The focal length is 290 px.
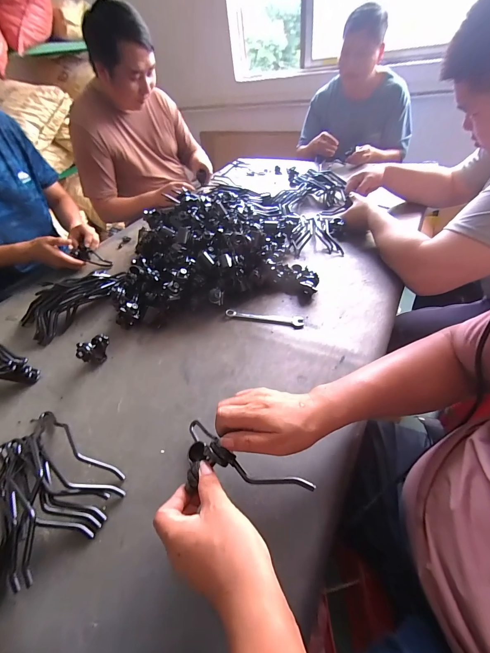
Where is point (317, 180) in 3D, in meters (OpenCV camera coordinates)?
(0.259, -0.526, 1.033)

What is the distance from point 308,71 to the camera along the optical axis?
1951mm

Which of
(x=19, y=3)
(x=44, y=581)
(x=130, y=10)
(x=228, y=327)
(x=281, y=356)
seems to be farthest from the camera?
(x=19, y=3)

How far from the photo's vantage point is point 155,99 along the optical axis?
112.1cm

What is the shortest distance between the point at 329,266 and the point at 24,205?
921mm

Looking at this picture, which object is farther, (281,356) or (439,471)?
(281,356)

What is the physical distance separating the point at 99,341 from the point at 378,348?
53.4 cm

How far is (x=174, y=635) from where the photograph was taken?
0.270 metres

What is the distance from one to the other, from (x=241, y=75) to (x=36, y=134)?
150.7 cm

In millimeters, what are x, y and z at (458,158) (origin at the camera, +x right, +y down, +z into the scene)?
(1270, -1000, 1707)

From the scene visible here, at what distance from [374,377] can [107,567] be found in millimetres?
388

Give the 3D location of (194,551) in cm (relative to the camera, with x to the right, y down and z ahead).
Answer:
(-4.2, 18.7, 23.9)

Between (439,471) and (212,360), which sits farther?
(212,360)

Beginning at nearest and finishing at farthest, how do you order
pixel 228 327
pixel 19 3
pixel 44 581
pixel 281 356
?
pixel 44 581
pixel 281 356
pixel 228 327
pixel 19 3

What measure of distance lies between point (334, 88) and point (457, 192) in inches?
39.10

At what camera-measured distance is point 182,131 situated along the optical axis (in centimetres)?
128.5

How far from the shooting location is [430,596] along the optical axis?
0.294 meters

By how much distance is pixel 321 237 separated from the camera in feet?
2.691

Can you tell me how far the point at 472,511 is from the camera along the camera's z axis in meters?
0.281

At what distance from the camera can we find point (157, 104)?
1140 mm

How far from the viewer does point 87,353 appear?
54.4 centimetres

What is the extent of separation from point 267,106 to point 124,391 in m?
2.516

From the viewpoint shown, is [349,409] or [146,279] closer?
[349,409]
